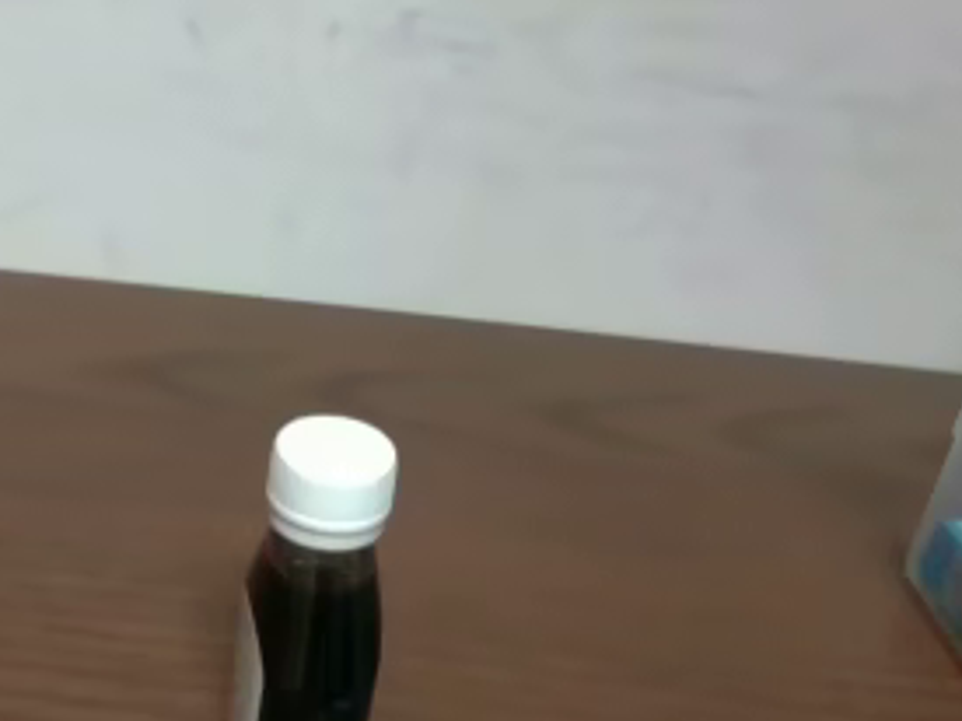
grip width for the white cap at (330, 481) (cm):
2.8
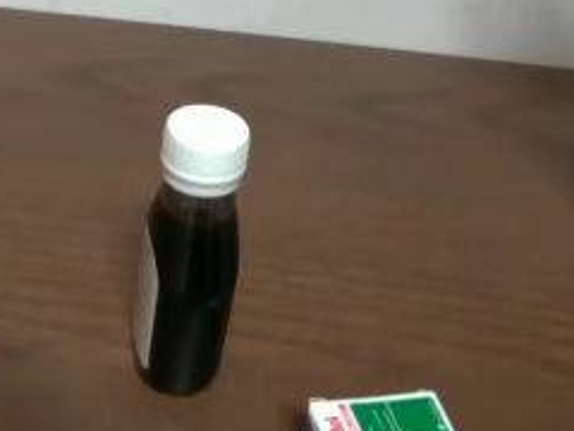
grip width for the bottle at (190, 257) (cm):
3.5
